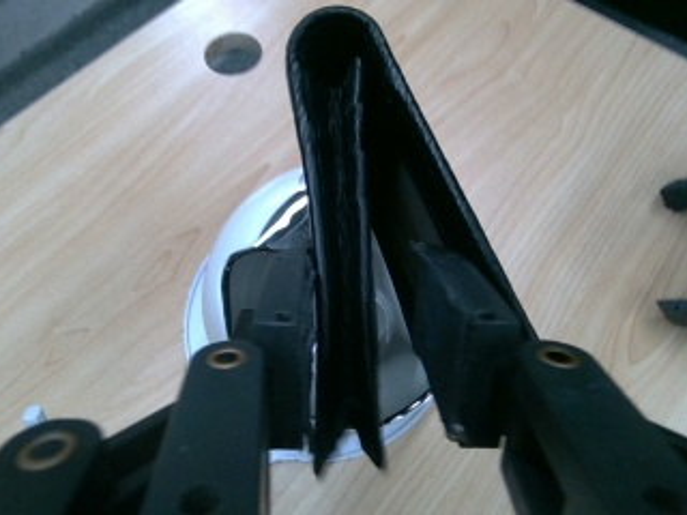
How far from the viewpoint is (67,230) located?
0.321 meters

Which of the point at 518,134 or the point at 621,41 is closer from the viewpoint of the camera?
the point at 518,134

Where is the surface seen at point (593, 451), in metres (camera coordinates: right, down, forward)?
(0.028, 0.022, 0.054)

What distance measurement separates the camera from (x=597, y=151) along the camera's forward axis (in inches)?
14.44

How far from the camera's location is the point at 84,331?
0.293 metres

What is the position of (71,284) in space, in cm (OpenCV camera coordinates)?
(-18.4, 1.8, 30.5)

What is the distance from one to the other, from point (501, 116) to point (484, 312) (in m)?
0.338

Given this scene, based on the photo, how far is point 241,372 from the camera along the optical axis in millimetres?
65

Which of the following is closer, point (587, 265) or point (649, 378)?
point (649, 378)

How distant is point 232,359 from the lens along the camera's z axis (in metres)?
0.069

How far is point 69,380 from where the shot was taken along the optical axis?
0.280 m

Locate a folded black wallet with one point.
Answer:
(368, 194)

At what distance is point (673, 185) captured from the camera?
33.4cm

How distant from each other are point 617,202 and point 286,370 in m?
0.350

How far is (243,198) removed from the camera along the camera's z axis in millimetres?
337

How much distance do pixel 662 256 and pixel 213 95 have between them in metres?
0.354

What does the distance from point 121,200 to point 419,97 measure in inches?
9.66

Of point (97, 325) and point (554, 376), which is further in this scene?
point (97, 325)
